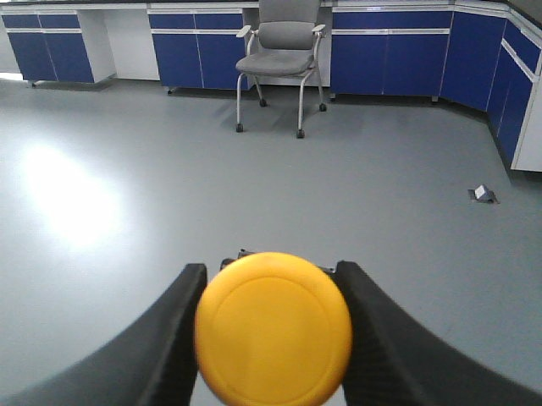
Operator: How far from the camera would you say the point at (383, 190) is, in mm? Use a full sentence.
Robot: The point at (383, 190) appears at a camera distance of 2143 mm.
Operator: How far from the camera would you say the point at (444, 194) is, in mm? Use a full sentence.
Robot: The point at (444, 194) appears at a camera distance of 2091 mm.
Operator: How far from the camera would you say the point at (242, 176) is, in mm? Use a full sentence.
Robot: The point at (242, 176) appears at a camera distance of 2337 mm.
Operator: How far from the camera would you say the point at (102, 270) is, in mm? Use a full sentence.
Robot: The point at (102, 270) appears at a camera distance of 1704 mm.
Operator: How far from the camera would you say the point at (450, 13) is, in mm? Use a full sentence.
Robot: The point at (450, 13) appears at a camera distance of 2810 mm.
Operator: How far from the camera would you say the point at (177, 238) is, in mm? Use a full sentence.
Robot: The point at (177, 238) appears at a camera distance of 1866 mm.
